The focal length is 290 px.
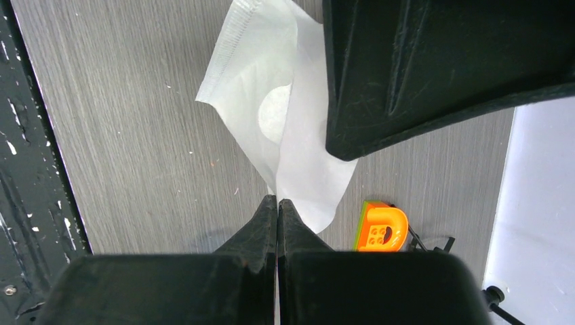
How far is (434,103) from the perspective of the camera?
9.1 centimetres

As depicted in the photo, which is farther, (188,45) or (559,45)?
(188,45)

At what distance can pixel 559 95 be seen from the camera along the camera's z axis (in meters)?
0.065

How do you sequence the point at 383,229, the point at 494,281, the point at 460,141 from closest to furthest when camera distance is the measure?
1. the point at 383,229
2. the point at 460,141
3. the point at 494,281

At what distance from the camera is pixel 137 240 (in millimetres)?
354

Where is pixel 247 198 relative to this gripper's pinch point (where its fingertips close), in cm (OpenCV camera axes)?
(-4.5, 2.5, 24.2)

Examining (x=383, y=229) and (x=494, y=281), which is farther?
(x=494, y=281)

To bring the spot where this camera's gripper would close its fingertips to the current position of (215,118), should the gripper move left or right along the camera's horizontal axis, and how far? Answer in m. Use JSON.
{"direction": "left", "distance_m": 0.078}

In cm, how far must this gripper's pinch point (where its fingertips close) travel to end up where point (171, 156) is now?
23.2

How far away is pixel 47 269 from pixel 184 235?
148 millimetres

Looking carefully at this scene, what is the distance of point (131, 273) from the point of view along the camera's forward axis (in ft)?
0.106

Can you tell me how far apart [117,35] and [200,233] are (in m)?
0.244

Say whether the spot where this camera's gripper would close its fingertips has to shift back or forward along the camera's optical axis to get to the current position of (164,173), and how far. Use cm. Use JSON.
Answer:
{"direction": "forward", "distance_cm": 19.4}

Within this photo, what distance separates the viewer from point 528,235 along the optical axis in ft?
1.890

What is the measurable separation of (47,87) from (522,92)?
1.183 feet

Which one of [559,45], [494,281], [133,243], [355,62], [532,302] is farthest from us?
[494,281]

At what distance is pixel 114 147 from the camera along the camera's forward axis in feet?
1.038

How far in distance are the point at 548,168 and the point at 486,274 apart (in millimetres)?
274

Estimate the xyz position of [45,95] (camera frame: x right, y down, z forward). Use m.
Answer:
(-0.232, -0.069, 0.282)

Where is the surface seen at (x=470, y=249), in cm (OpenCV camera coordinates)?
(39.1, 17.5, 60.7)

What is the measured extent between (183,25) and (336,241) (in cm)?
36.7

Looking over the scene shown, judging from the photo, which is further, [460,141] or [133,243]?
[460,141]

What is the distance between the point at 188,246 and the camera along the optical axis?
380 millimetres

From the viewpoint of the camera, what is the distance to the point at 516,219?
59.2 centimetres

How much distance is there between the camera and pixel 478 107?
79 millimetres

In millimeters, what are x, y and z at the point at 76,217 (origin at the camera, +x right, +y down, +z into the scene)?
(-230, 57, 322)

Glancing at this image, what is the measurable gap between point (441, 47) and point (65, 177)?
0.359m
